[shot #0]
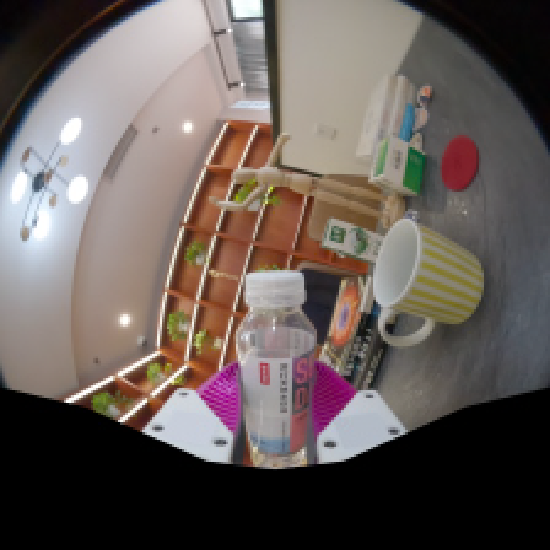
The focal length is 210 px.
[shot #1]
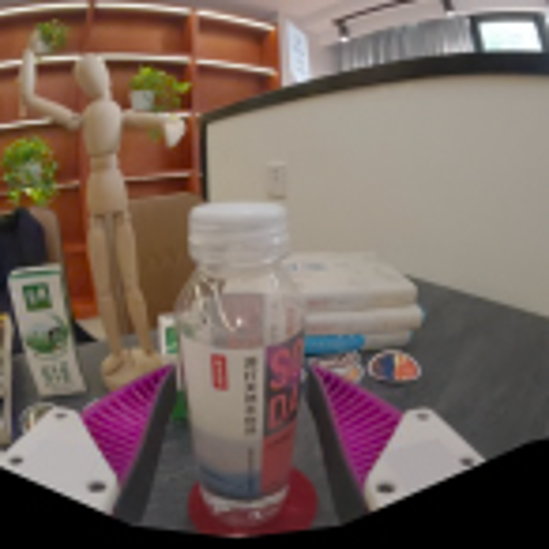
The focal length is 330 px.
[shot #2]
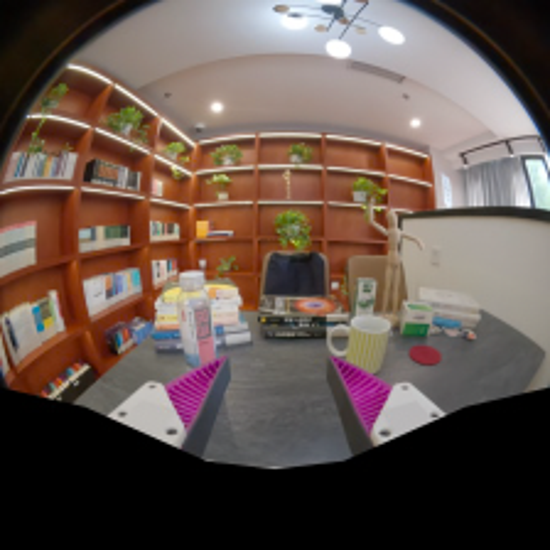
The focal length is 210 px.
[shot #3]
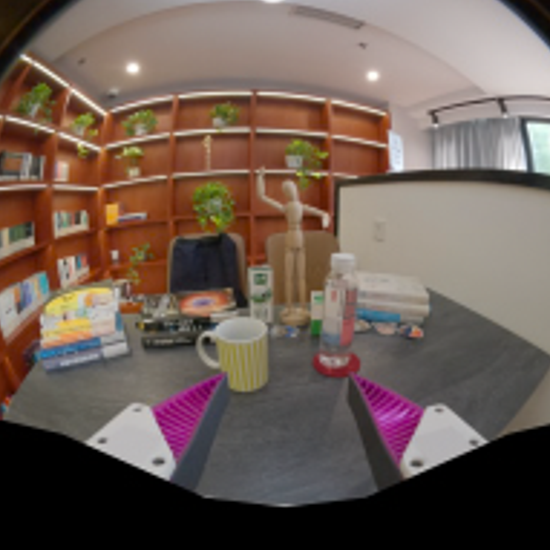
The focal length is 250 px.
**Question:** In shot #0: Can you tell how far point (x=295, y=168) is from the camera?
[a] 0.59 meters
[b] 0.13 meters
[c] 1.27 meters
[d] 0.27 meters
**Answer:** [c] 1.27 meters

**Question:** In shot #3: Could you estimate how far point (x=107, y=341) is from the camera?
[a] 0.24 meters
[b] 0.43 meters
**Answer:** [b] 0.43 meters

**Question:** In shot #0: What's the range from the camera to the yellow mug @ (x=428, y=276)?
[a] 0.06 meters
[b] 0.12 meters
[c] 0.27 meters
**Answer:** [b] 0.12 meters

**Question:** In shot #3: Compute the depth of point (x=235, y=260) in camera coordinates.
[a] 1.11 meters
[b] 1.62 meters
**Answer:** [a] 1.11 meters

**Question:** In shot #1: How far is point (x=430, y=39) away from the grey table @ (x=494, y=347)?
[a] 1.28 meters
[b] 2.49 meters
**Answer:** [b] 2.49 meters

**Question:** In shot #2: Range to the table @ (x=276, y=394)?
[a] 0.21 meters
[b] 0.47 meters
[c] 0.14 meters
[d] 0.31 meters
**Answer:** [d] 0.31 meters

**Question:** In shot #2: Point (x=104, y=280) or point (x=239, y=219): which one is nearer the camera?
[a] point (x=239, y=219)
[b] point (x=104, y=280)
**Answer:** [b] point (x=104, y=280)

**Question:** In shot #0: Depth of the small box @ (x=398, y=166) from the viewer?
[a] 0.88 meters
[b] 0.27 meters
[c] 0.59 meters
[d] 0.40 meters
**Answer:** [b] 0.27 meters

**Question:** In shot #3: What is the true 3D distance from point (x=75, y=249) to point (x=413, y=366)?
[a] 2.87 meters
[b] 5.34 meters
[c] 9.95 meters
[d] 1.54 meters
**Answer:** [a] 2.87 meters

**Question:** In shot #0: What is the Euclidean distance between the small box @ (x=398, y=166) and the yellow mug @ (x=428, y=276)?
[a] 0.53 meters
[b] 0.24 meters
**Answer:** [b] 0.24 meters

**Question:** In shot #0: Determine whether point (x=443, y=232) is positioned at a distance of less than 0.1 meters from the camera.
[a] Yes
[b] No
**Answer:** [b] No

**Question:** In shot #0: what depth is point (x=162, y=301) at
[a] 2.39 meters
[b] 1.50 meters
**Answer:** [a] 2.39 meters

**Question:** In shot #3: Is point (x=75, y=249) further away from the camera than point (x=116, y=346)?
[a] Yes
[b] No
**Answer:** [a] Yes

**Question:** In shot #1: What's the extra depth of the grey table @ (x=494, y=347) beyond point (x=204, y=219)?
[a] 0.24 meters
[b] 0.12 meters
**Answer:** [a] 0.24 meters

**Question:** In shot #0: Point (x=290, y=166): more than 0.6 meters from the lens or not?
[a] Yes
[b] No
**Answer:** [a] Yes

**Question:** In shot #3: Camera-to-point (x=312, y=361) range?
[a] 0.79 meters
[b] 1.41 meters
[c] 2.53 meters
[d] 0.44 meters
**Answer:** [d] 0.44 meters

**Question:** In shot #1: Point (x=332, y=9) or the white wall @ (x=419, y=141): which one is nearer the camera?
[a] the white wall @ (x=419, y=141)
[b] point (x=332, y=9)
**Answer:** [a] the white wall @ (x=419, y=141)

